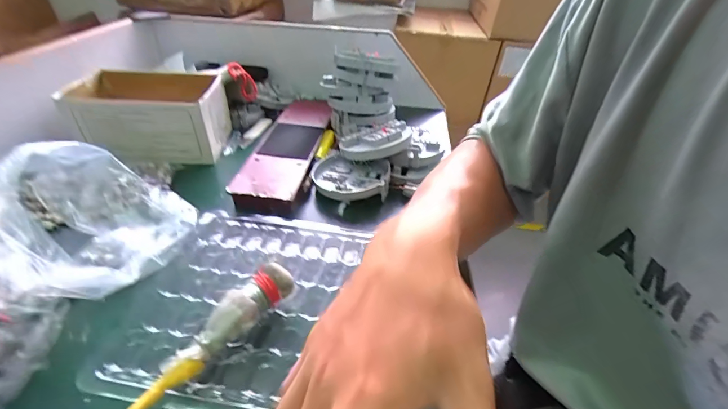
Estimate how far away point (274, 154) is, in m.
0.520
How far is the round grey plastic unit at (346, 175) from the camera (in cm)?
47.4
